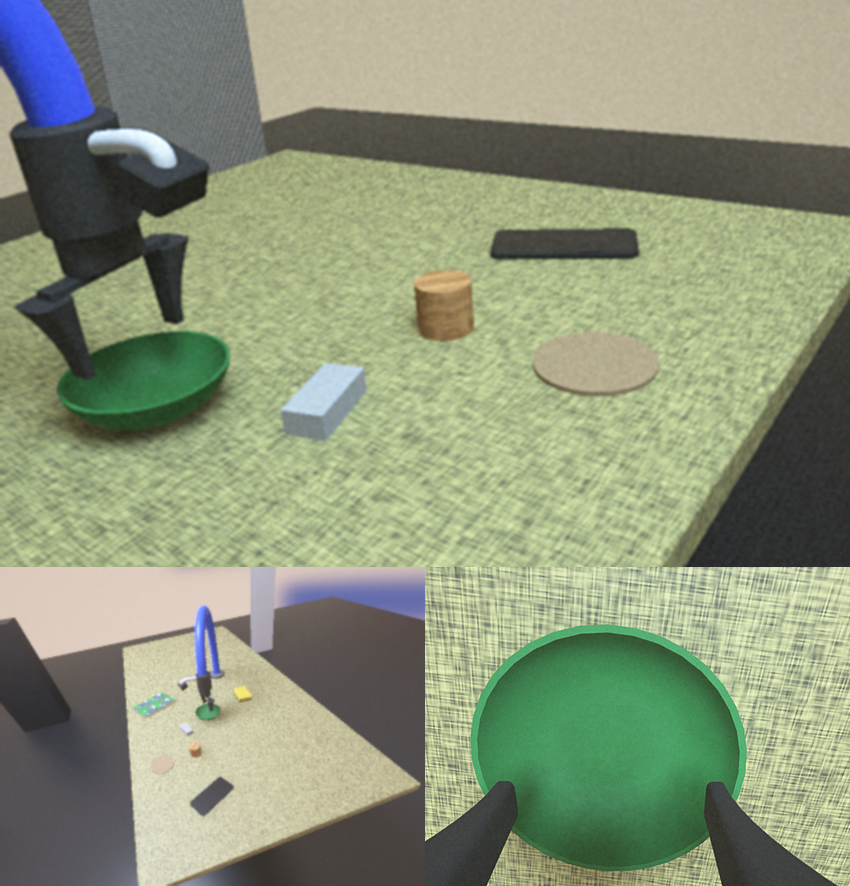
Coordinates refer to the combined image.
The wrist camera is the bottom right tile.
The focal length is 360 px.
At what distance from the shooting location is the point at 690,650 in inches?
6.75

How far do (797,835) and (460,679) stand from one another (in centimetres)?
20.3

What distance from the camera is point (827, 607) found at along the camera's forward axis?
161 mm

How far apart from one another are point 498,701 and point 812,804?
0.173 metres

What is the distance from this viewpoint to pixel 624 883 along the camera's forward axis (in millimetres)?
230

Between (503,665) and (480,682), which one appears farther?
(480,682)

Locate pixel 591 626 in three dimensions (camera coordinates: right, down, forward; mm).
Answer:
(-17, -38, 137)

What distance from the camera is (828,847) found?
212 mm

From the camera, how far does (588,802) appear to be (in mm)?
198

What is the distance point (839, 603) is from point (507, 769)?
0.171 m

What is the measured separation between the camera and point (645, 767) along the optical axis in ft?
0.631

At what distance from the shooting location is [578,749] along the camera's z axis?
7.47 inches

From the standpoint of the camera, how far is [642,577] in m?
0.160

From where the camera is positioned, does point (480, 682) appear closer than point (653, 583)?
No

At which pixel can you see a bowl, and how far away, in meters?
(608, 745), 0.188 meters

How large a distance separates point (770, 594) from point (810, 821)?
5.01 inches

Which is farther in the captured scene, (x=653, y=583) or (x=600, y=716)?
(x=600, y=716)

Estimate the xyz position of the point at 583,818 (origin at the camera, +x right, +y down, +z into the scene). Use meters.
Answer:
(-0.029, 0.049, 0.195)
